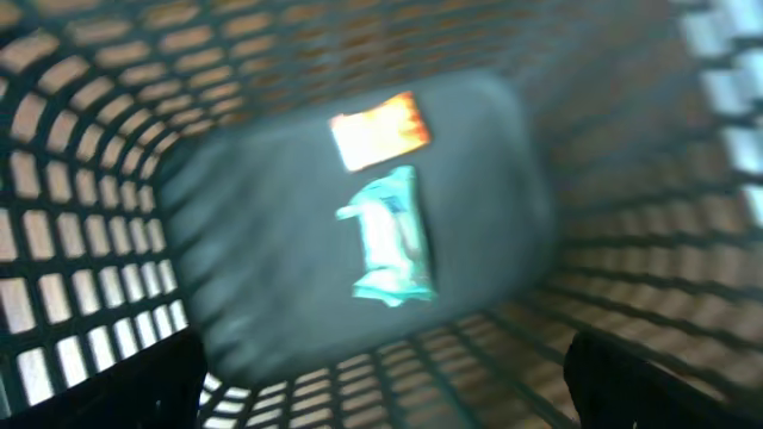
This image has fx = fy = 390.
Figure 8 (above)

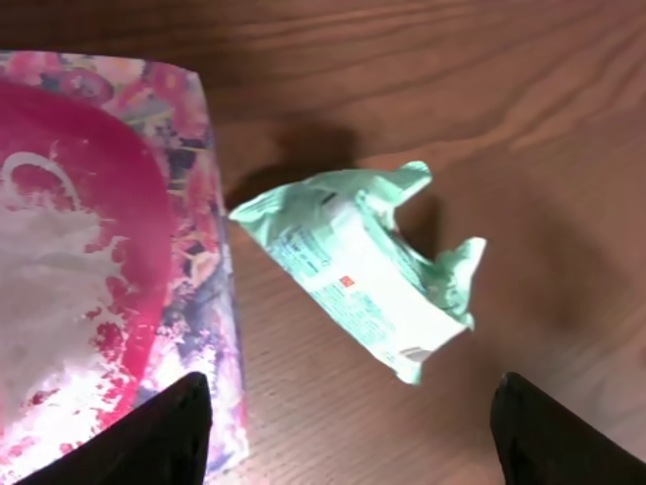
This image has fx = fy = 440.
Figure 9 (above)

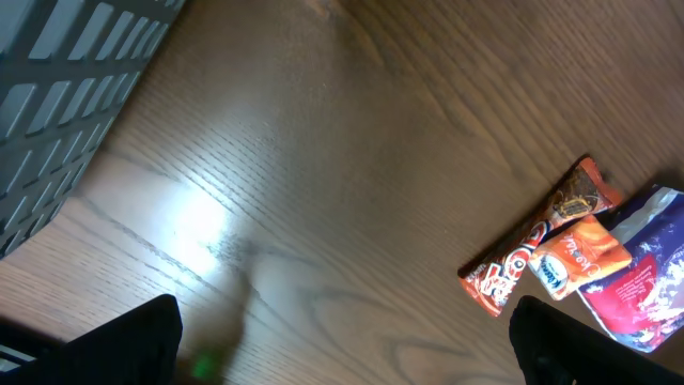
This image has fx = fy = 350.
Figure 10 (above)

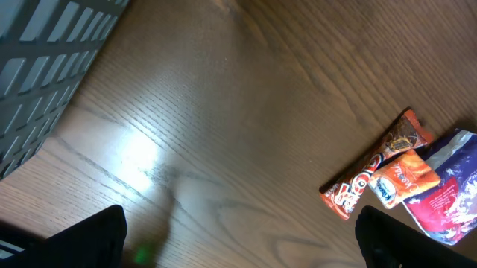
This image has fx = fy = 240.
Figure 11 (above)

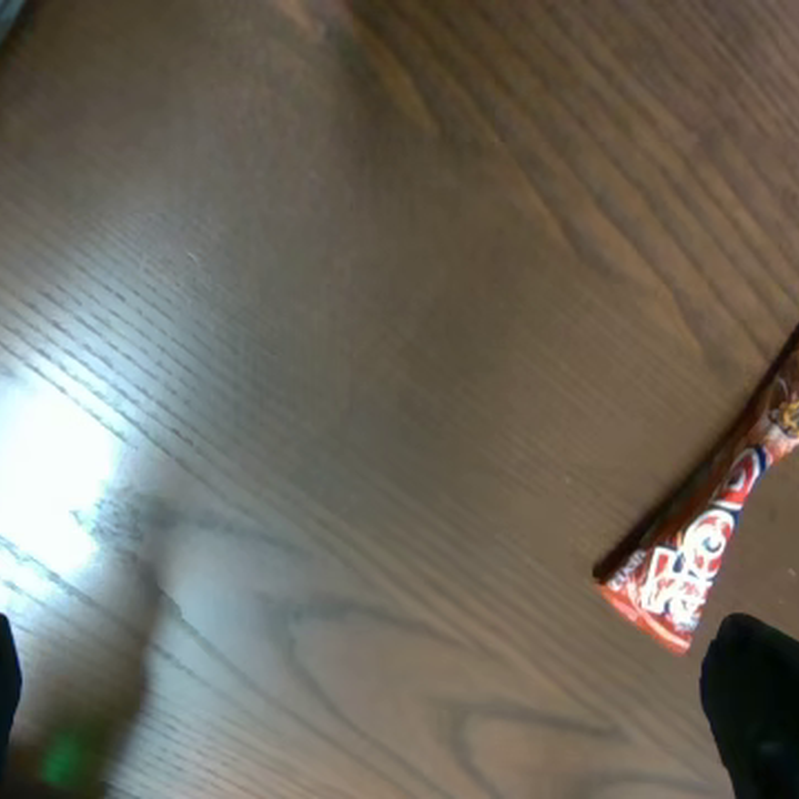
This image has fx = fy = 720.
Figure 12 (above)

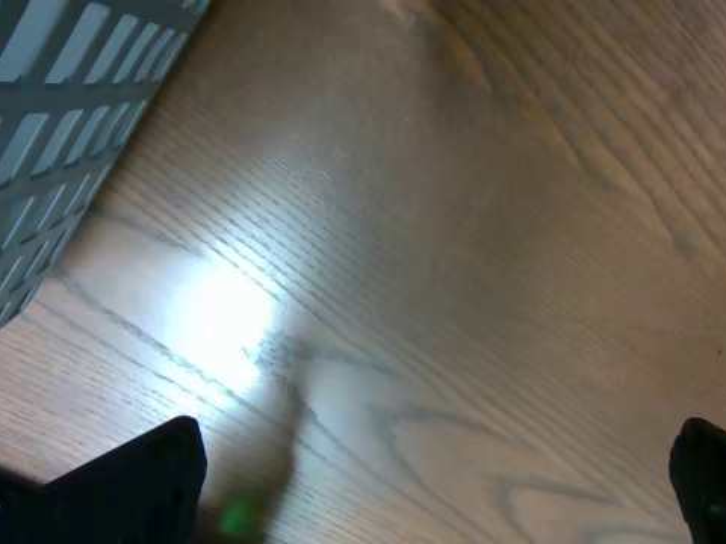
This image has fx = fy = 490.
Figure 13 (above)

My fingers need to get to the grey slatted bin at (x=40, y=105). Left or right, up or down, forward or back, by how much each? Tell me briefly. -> 4.9 in left, 2.1 in up and 3.5 in forward, gripper frame.
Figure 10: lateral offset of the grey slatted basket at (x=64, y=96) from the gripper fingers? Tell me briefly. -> Probably 4.8 in left.
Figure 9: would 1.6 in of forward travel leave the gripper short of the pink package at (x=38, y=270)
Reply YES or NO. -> NO.
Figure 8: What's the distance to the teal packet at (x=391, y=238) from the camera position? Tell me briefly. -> Depth: 14.5 in.
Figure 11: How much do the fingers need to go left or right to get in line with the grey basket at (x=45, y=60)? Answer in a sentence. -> It's 4.7 in left.
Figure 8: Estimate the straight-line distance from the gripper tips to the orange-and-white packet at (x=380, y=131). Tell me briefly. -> Around 11.9 in, I'd say.
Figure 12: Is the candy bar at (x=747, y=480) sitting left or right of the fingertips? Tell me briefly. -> Going by the photo, right.
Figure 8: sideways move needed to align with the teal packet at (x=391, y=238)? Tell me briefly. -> Close to 0.3 in right.
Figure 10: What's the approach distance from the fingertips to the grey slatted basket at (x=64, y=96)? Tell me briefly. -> Around 3.3 in forward.
